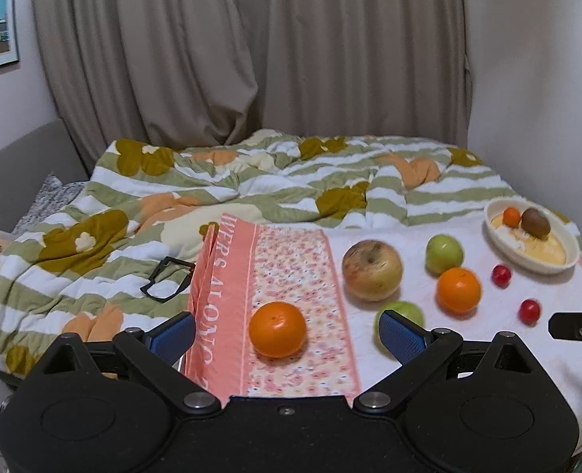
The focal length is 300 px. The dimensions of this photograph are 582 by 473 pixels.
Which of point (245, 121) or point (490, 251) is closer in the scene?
point (490, 251)

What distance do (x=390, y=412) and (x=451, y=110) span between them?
1695 mm

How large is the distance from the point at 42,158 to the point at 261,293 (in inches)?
52.56

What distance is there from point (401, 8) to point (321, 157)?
895 millimetres

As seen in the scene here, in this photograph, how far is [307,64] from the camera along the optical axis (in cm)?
126.3

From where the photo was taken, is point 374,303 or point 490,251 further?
point 490,251

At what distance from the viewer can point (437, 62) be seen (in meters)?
1.215

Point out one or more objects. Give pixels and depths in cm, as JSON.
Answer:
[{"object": "orange", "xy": [277, 329], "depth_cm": 27.4}]

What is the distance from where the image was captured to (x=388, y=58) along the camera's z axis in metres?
1.229

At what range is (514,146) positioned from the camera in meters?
0.977

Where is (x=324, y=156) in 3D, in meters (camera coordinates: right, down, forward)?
(0.134, -0.321, 1.164)

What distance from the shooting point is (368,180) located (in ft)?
3.104

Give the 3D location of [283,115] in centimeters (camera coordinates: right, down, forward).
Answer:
(-3.6, -60.1, 139.7)

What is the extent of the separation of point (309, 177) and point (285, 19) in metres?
0.795

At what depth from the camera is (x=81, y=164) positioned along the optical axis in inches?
50.94

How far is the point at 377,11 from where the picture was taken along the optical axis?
1.077 metres

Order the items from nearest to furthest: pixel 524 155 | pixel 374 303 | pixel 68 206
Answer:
1. pixel 374 303
2. pixel 68 206
3. pixel 524 155

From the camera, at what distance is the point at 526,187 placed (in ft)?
3.126
